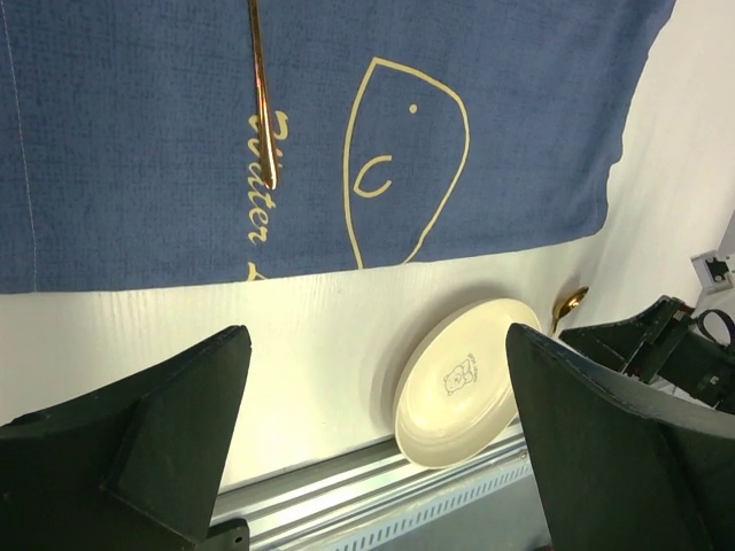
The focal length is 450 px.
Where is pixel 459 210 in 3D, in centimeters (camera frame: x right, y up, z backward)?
(7.6, 5.7, -39.2)

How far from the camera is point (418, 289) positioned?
0.405 metres

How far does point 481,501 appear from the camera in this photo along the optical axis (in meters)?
0.607

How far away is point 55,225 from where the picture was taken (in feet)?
0.787

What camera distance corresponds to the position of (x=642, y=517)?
0.237 ft

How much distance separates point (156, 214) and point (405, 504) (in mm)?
423

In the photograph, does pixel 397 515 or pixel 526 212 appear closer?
pixel 526 212

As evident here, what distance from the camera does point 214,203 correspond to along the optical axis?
280 mm

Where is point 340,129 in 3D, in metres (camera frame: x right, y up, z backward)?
(-0.023, 0.101, -0.307)

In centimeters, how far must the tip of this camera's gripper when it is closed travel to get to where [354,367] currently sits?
25.6

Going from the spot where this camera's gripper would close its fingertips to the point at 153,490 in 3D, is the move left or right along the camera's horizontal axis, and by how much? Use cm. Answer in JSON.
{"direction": "left", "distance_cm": 4.4}

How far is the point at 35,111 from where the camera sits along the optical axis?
219 mm

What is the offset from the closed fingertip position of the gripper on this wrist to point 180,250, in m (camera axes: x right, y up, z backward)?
(-0.122, 0.035, -0.132)

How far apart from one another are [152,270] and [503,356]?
37.4 cm

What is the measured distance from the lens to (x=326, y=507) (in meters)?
0.446

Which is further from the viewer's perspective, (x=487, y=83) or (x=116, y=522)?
(x=487, y=83)

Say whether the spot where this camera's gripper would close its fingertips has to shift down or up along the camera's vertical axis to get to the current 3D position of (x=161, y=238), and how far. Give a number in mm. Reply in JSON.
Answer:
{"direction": "up", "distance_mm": 42}

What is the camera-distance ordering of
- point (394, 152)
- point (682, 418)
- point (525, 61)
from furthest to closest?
point (525, 61) > point (394, 152) > point (682, 418)

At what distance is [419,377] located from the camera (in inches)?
17.26

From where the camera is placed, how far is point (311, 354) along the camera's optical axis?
367 millimetres

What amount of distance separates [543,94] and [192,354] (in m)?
0.388

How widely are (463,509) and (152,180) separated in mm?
549

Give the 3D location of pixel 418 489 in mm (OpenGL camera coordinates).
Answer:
(52, -248, -518)

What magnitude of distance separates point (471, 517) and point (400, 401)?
1.020 feet

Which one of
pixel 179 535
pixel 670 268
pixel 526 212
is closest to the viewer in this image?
pixel 179 535

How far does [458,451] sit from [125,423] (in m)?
0.475

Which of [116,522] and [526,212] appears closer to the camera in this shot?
[116,522]
